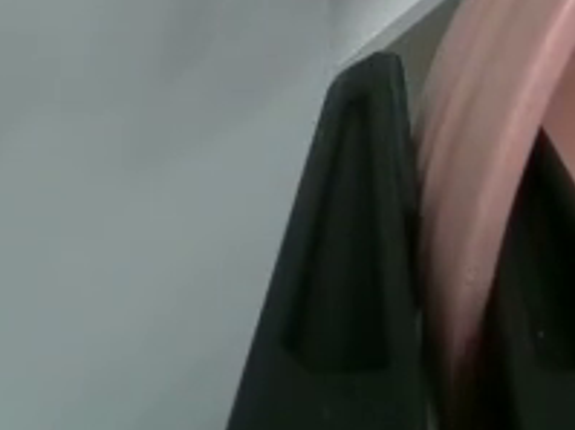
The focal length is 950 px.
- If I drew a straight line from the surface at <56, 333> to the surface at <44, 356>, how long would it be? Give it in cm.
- 1.2 centimeters
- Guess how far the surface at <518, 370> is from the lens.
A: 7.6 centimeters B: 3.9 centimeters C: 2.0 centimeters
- A
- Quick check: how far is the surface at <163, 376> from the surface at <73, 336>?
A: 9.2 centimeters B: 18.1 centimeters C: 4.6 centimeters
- A
